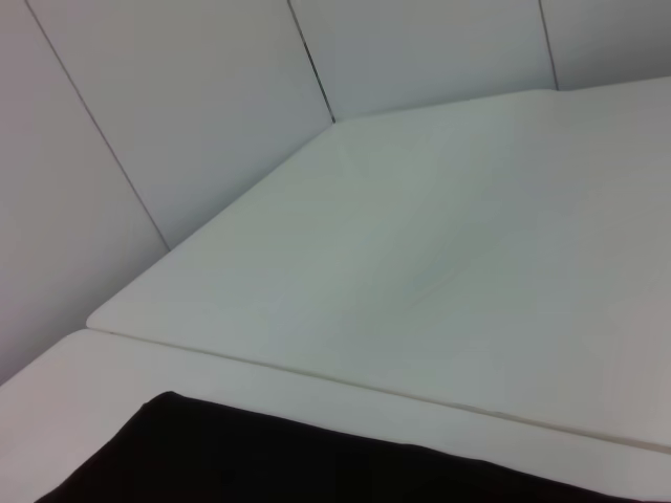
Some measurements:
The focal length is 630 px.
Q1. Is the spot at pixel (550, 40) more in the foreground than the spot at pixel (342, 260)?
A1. No.

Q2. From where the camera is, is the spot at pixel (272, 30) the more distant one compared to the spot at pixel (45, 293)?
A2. Yes.

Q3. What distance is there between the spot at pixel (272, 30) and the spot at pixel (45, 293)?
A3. 54.2 centimeters.

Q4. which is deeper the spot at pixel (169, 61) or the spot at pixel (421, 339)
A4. The spot at pixel (169, 61).

